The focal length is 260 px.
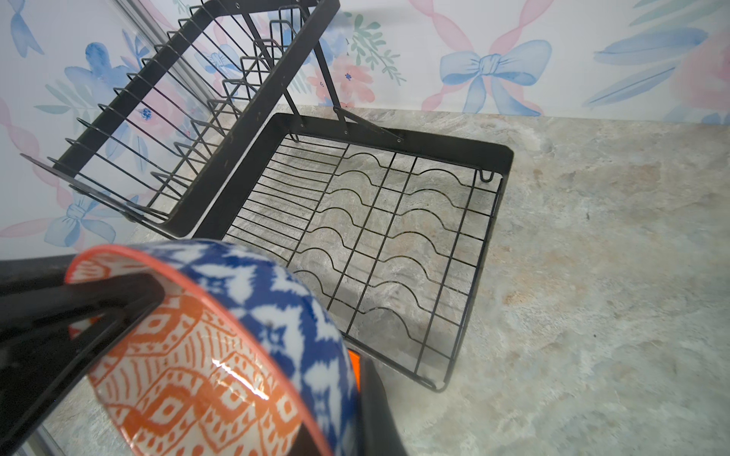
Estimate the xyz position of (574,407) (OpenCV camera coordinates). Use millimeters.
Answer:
(231, 169, 257)

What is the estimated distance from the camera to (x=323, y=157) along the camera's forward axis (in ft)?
1.610

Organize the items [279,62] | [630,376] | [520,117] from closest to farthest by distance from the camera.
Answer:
[279,62], [630,376], [520,117]

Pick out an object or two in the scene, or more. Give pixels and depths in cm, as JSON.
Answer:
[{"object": "black dish rack", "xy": [394, 132], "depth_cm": 39.0}]

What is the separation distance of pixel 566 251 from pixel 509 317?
10.8cm

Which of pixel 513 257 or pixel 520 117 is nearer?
pixel 513 257

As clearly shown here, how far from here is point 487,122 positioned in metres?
0.425

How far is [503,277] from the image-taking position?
0.323 metres

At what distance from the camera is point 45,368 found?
0.087 meters

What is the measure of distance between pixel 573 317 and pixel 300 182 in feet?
1.424

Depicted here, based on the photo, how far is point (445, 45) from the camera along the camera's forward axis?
38.1 centimetres

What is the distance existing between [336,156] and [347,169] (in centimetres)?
3.8

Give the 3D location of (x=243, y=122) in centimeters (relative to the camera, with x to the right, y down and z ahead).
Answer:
(-8.0, -7.7, 19.8)

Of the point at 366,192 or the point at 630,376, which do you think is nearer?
the point at 630,376

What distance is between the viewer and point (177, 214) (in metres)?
0.177

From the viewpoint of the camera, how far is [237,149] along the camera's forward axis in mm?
198

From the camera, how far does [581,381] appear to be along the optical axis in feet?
0.864

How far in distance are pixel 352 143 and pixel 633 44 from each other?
14.47 inches
